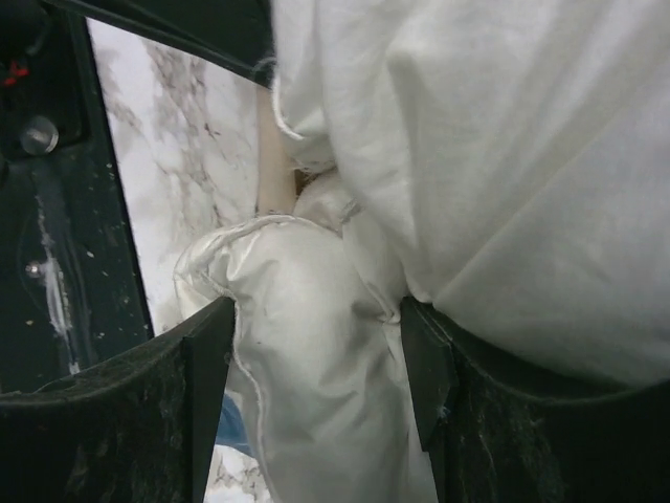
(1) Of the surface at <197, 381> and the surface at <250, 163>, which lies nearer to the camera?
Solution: The surface at <197, 381>.
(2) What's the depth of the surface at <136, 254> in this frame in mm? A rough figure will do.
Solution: 299mm.
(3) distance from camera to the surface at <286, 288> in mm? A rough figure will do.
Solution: 134mm.
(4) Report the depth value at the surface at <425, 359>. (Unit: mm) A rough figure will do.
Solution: 112mm.
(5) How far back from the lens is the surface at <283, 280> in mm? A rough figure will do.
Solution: 135mm.
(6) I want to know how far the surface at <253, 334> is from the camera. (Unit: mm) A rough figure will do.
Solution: 135mm.
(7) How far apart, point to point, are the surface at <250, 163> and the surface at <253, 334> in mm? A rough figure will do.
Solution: 183mm.
